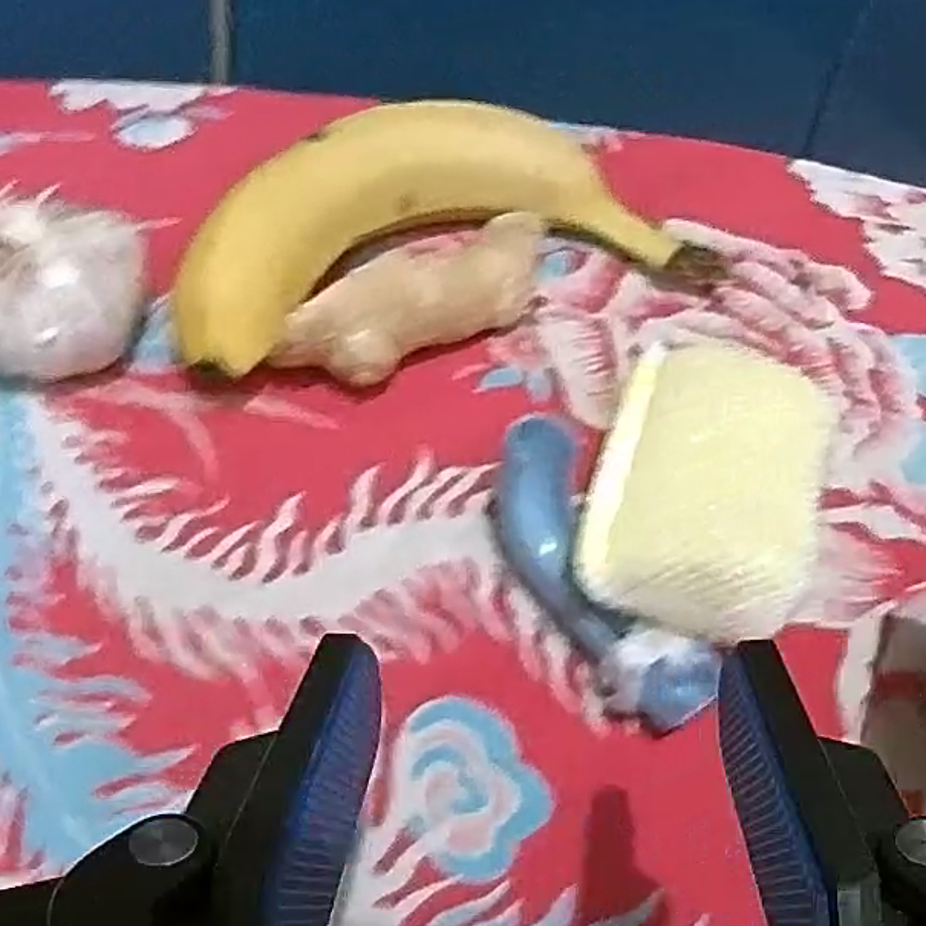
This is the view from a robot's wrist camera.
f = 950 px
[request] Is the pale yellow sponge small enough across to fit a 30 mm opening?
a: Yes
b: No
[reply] b: No
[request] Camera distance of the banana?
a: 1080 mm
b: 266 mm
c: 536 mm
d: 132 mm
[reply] b: 266 mm
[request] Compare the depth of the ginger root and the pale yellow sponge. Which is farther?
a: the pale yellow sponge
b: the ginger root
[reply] b: the ginger root
